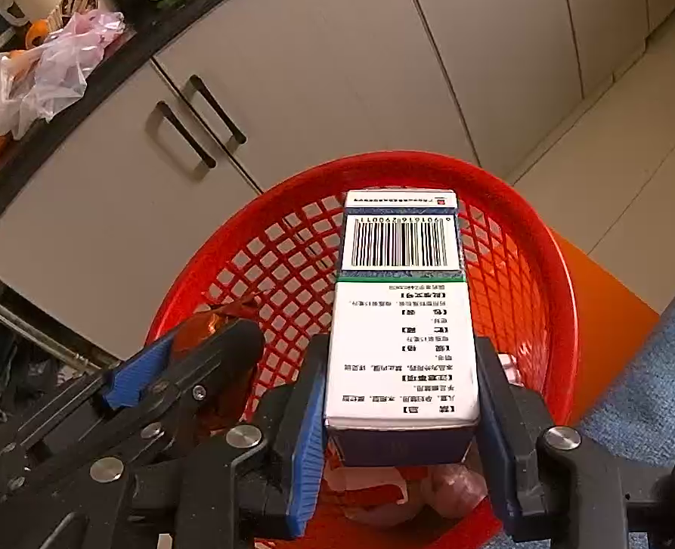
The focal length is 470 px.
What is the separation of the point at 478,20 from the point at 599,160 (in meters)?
0.50

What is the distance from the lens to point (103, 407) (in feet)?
0.57

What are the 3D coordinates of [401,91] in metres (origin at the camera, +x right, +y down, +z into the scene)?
(0.106, -0.312, 0.744)

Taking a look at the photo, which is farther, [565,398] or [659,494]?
[565,398]

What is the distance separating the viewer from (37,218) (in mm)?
551

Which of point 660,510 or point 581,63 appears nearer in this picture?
point 660,510

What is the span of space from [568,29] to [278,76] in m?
0.70

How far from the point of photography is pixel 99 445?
11.8cm

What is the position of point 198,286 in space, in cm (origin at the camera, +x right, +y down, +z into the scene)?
(-7.8, 0.8, 25.2)

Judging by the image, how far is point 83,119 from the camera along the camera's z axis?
51.4 centimetres

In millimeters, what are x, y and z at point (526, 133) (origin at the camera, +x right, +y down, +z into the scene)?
(437, -325, 977)

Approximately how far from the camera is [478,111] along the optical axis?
860mm

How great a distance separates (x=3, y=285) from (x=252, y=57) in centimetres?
51.8

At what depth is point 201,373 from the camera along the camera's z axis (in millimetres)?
153

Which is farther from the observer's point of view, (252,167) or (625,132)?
(625,132)

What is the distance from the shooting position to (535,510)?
0.06m

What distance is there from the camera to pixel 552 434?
7.5 cm

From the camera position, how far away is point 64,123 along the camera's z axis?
500 millimetres

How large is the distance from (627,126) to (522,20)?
1.476 feet

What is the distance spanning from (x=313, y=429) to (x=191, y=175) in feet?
2.03

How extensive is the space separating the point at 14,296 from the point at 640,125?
1.40m

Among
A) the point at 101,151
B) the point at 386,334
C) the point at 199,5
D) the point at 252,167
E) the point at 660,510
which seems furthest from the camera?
the point at 252,167

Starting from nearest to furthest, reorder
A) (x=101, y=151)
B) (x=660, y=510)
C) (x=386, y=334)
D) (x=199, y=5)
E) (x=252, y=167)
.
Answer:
(x=660, y=510)
(x=386, y=334)
(x=199, y=5)
(x=101, y=151)
(x=252, y=167)
